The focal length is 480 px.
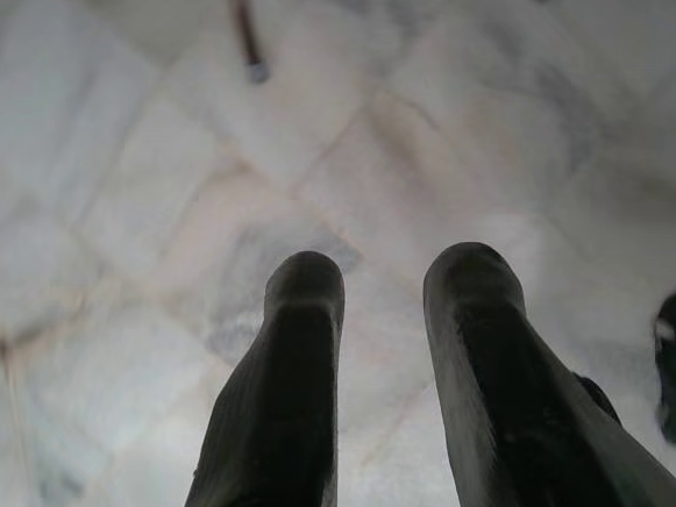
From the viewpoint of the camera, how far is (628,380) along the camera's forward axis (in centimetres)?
56.2

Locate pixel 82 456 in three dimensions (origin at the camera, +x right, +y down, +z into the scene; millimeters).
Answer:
(-373, 296, 711)

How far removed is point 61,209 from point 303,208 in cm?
37.5

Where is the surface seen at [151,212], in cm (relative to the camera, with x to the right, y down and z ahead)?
(-26.2, -5.8, 68.6)

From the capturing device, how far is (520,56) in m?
0.59

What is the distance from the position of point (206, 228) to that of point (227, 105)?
0.563ft

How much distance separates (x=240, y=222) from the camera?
65.8 cm

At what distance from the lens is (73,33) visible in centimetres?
80.9

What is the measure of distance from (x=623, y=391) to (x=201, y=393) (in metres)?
0.54

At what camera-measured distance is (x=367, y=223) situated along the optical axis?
24.50 inches

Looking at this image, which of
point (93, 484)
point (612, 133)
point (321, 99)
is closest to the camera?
point (612, 133)

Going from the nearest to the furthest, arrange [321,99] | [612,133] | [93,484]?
[612,133] → [321,99] → [93,484]

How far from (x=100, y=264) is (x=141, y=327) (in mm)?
110

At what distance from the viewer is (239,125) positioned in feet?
2.17

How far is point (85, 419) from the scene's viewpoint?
27.96 inches

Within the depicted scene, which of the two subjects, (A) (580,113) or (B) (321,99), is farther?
(B) (321,99)

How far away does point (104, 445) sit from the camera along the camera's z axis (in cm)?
70.4

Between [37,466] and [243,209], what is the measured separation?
0.50m

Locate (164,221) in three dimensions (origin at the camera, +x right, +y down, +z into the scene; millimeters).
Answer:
(-242, -44, 681)

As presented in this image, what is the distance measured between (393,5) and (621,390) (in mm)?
556

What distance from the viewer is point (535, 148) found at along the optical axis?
0.58 metres

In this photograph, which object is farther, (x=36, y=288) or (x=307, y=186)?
(x=36, y=288)
